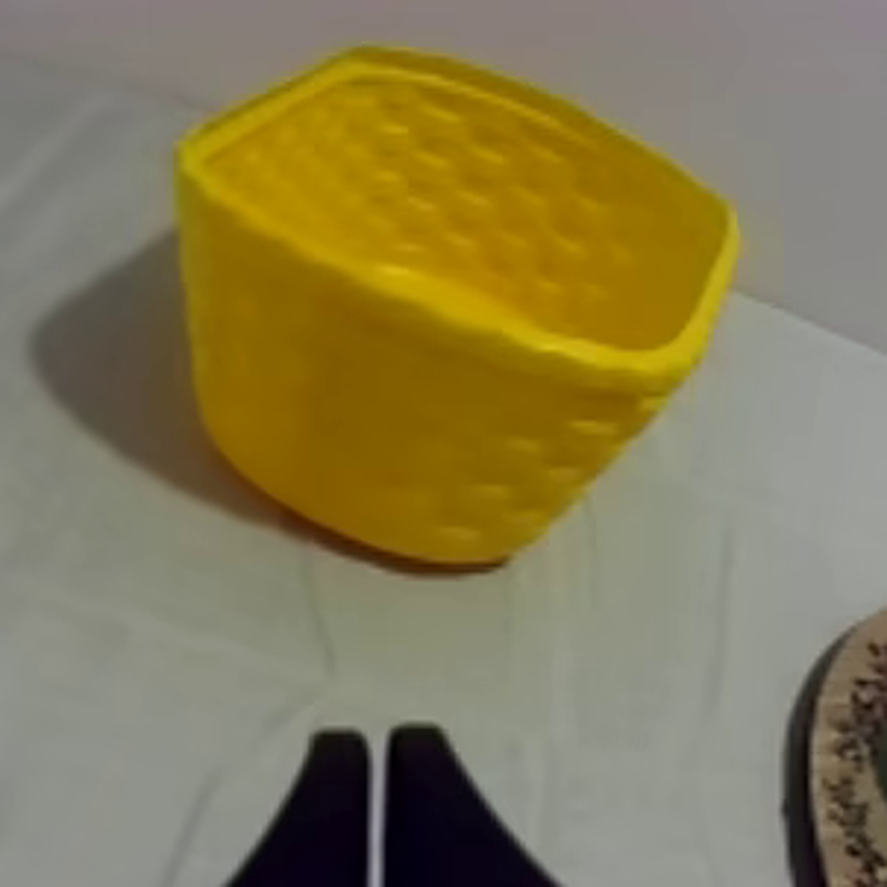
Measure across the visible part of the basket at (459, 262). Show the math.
Physical size ~ 17.4 cm
Edges: (181, 183), (649, 417)
Size in pixels = sqrt((649 - 181)**2 + (417 - 183)**2) = 523 px
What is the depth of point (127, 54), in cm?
65.4
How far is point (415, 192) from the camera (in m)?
0.538
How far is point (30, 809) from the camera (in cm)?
31.0
